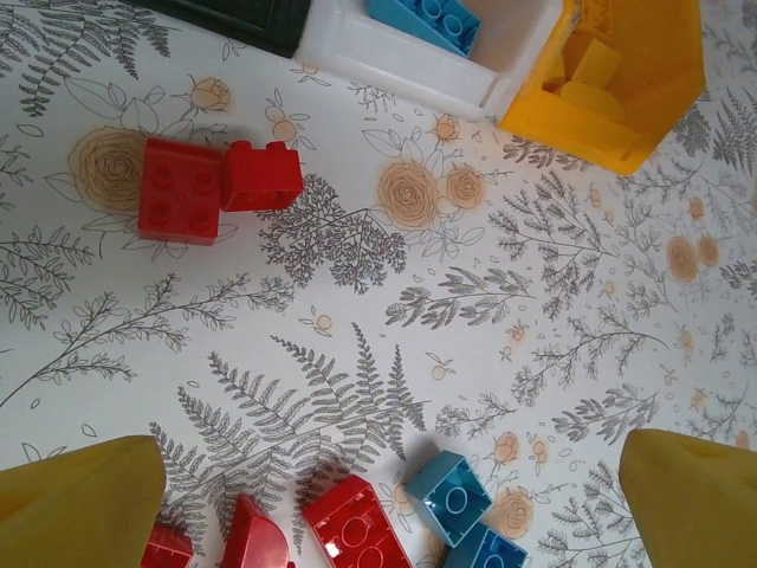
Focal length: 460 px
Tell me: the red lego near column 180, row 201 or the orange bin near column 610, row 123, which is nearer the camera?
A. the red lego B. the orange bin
A
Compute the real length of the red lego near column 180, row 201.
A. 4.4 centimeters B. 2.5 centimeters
A
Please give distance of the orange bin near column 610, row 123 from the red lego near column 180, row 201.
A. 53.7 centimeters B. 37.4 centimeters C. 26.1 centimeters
C
